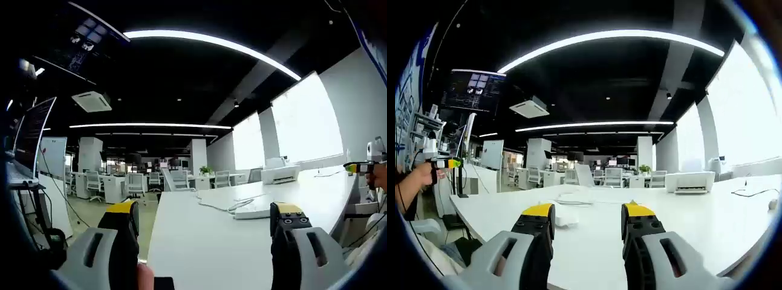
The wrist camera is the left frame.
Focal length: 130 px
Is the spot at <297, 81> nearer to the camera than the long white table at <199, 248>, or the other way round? The closer one is the long white table at <199, 248>.
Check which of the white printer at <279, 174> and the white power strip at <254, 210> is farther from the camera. Probably the white printer.
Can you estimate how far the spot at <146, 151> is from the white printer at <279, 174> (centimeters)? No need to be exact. About 610 cm, straight-line.
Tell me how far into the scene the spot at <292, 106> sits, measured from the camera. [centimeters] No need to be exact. 244 cm or so.
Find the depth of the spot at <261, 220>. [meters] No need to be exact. Around 0.34 m.
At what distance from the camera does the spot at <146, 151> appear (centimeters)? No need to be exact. The camera is 602 cm from the spot at <146, 151>.
